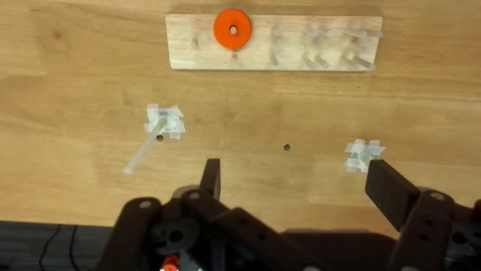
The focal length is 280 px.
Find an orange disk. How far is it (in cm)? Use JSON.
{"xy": [223, 35], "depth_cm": 27.0}
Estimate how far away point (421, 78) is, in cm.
30.8
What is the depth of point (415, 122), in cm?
33.0
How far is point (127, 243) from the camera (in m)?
0.087
